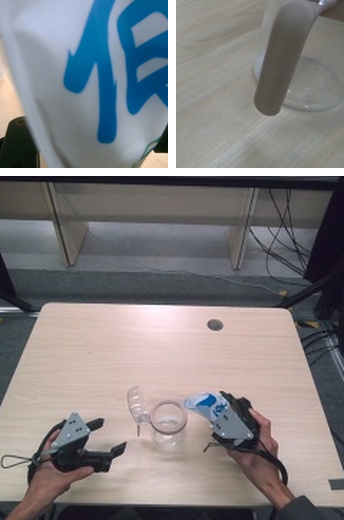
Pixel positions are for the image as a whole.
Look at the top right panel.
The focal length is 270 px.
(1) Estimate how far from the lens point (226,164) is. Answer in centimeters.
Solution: ~16.0 cm
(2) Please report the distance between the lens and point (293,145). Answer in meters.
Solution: ~0.179 m
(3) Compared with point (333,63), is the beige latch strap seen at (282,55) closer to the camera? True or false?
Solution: true
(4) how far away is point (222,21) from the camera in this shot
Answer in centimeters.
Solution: ~27.9 cm
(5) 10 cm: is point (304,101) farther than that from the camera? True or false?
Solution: true
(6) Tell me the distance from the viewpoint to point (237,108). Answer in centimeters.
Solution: ~19.4 cm
